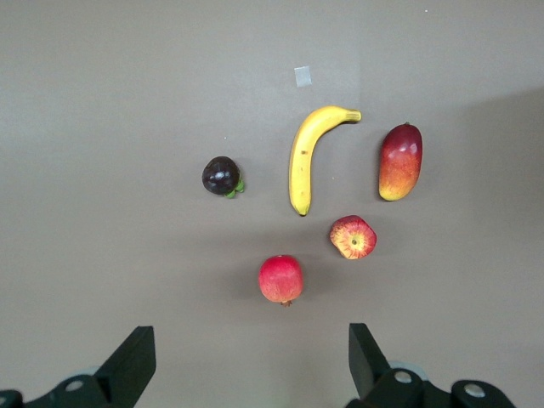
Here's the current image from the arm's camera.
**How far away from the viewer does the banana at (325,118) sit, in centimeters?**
In camera coordinates, the banana at (325,118) has a depth of 51.4 cm.

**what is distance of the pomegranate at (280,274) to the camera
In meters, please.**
Looking through the camera, the pomegranate at (280,274) is about 0.528 m away.

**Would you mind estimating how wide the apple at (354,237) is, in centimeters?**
In reality, the apple at (354,237) is 7.3 cm wide.

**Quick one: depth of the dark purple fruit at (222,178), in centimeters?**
The dark purple fruit at (222,178) appears at a camera distance of 51.6 cm.

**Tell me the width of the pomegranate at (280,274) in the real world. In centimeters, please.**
For the pomegranate at (280,274), the width is 7.2 cm.

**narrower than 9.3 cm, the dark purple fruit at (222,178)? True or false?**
True

